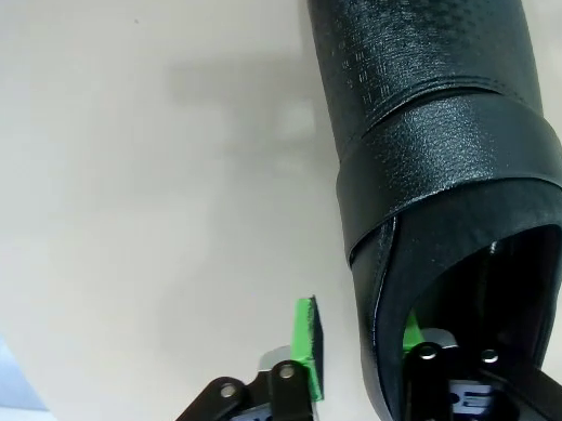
camera distance difference the surface at (351, 369) vs the surface at (289, 7): 65 mm
the surface at (46, 238) depth value: 188 mm
the surface at (253, 293) or the surface at (289, 418) farther away: The surface at (253, 293)
the surface at (83, 62) to the surface at (440, 25) straight line: 149 mm
depth of the surface at (440, 25): 93 mm
the surface at (289, 418)–the surface at (289, 7) distance: 149 mm
the surface at (83, 62) distance from lens: 157 mm
